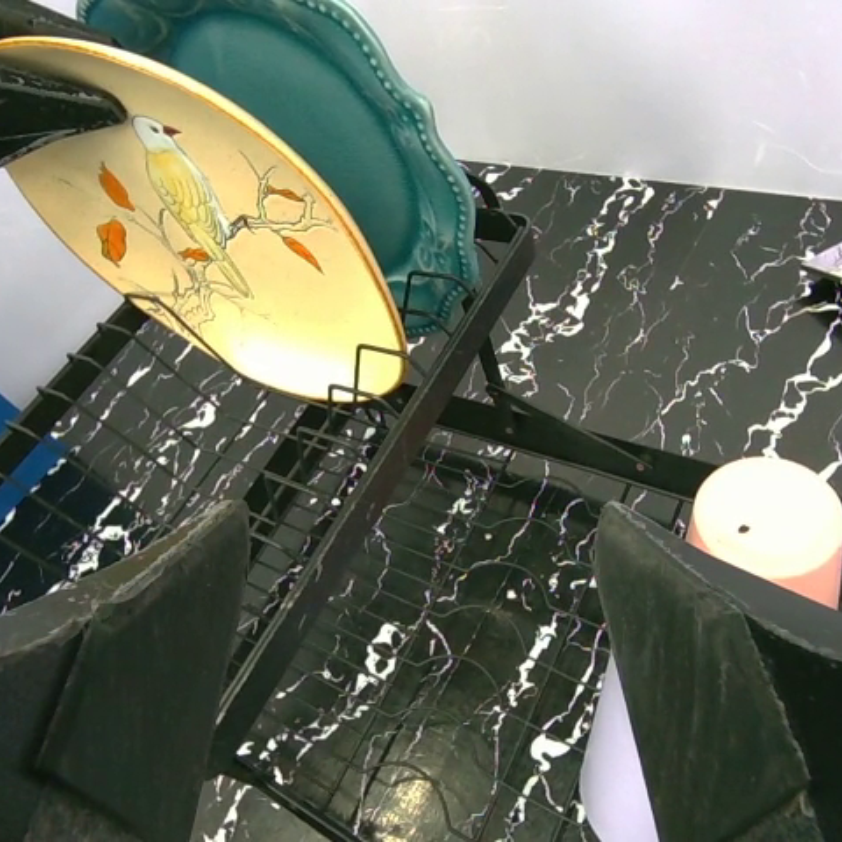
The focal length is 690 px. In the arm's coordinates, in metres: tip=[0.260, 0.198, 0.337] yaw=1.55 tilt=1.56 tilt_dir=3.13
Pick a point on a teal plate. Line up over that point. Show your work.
Teal plate: pixel (304, 65)
Where the gripper would land: (579, 791)
Offset right in the picture ≈ -0.037 m
Offset up in the picture ≈ 0.193 m
Picture right, in the arm's axes = (cos(yaw), sin(yaw)) = (cos(1.55), sin(1.55)) = (0.021, 1.000)
Picture up, in the arm's axes = (-sin(yaw), cos(yaw)) = (-1.000, 0.021)
Move = offset right * picture right + offset up * picture up = -0.037 * (0.021, 1.000) + 0.193 * (-1.000, 0.021) = (-0.194, -0.033) m
New position = tip + move = (0.260, 0.198) + (-0.194, -0.033) = (0.066, 0.165) m
Length of the move = sqrt((-0.194)^2 + (-0.033)^2) = 0.197 m
Lined up to begin with (within 0.02 m)? 0.197 >= 0.02, so no
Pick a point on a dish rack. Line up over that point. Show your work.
Dish rack: pixel (413, 679)
Where the gripper would land: (579, 791)
Offset right in the picture ≈ -0.105 m
Offset up in the picture ≈ 0.083 m
Picture right, in the arm's axes = (cos(yaw), sin(yaw)) = (cos(1.55), sin(1.55)) = (0.021, 1.000)
Picture up, in the arm's axes = (-sin(yaw), cos(yaw)) = (-1.000, 0.021)
Move = offset right * picture right + offset up * picture up = -0.105 * (0.021, 1.000) + 0.083 * (-1.000, 0.021) = (-0.085, -0.103) m
New position = tip + move = (0.260, 0.198) + (-0.085, -0.103) = (0.175, 0.095) m
Length of the move = sqrt((-0.085)^2 + (-0.103)^2) = 0.134 m
Lined up to begin with (within 0.02 m)? 0.134 >= 0.02, so no
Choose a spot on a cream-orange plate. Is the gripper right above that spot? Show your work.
Cream-orange plate: pixel (188, 206)
Where the gripper would land: (579, 791)
Offset right in the picture ≈ -0.107 m
Offset up in the picture ≈ 0.183 m
Picture right, in the arm's axes = (cos(yaw), sin(yaw)) = (cos(1.55), sin(1.55)) = (0.021, 1.000)
Picture up, in the arm's axes = (-sin(yaw), cos(yaw)) = (-1.000, 0.021)
Move = offset right * picture right + offset up * picture up = -0.107 * (0.021, 1.000) + 0.183 * (-1.000, 0.021) = (-0.185, -0.103) m
New position = tip + move = (0.260, 0.198) + (-0.185, -0.103) = (0.075, 0.095) m
Length of the move = sqrt((-0.185)^2 + (-0.103)^2) = 0.212 m
Lined up (within 0.02 m)? 0.212 >= 0.02, so no
